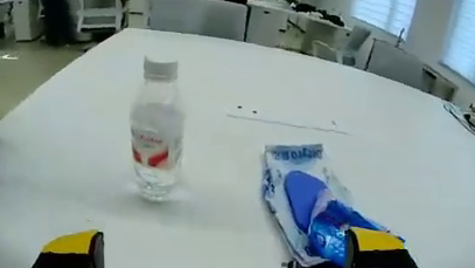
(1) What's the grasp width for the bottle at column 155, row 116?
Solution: around 0.051 m
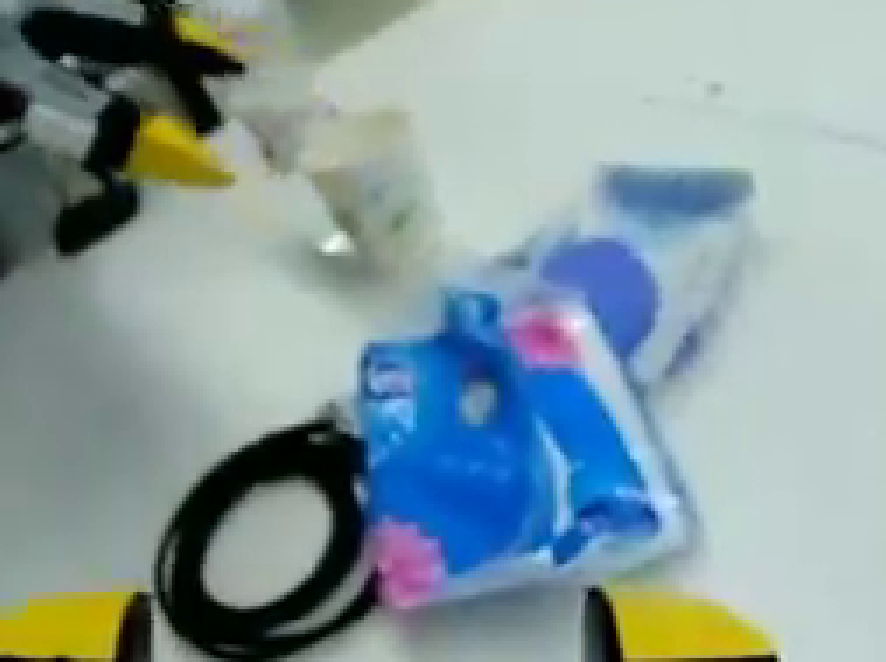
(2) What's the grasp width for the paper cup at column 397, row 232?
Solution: around 0.055 m
